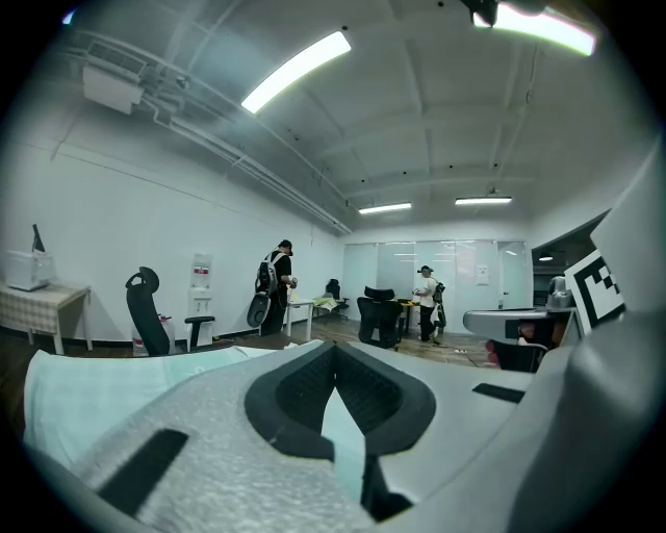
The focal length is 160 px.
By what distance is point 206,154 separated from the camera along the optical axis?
5.761 feet

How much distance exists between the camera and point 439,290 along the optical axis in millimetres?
2610

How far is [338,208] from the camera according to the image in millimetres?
4618

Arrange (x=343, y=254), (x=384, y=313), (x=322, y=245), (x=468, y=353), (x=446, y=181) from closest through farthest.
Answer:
(x=384, y=313)
(x=468, y=353)
(x=446, y=181)
(x=322, y=245)
(x=343, y=254)

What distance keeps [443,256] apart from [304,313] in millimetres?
3831

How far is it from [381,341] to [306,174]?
11.035 feet

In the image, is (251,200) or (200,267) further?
(251,200)

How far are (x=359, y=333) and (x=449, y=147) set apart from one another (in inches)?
144.09

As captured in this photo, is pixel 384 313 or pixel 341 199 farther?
pixel 341 199

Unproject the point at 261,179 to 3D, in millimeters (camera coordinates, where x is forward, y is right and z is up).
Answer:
(2302, -1180, 1404)

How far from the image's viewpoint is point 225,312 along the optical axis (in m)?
2.122

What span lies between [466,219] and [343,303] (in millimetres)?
4095

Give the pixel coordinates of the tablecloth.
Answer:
(342,438)

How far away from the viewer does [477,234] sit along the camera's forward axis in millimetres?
3117

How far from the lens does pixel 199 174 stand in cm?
172.3

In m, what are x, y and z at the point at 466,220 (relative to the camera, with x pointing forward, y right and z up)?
(3.284, 3.491, 1.139)

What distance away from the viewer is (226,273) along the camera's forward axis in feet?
7.153

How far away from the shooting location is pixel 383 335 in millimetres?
1723
